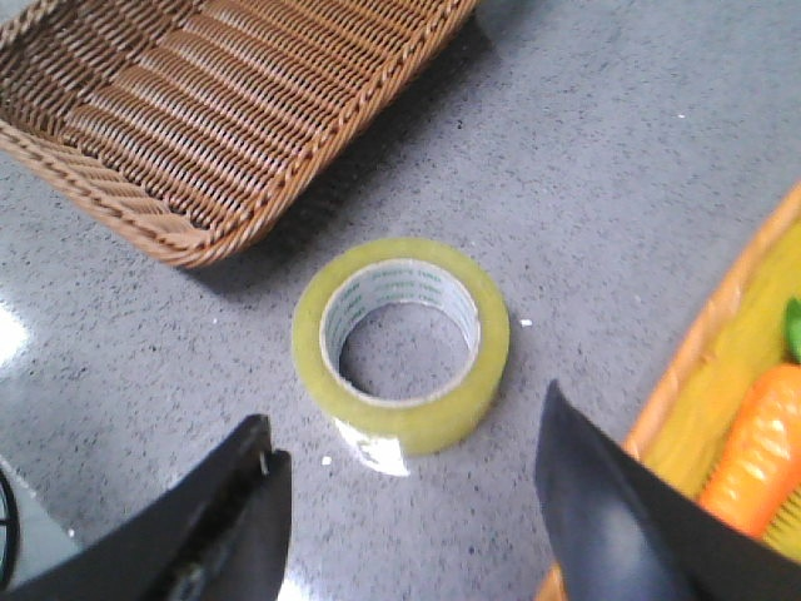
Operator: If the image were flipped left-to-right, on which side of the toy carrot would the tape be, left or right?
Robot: right
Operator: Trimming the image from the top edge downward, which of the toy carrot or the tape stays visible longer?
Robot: the toy carrot
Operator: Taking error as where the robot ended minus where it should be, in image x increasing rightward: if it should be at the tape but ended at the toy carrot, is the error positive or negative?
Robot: positive
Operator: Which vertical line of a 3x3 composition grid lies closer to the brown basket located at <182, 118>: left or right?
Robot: left
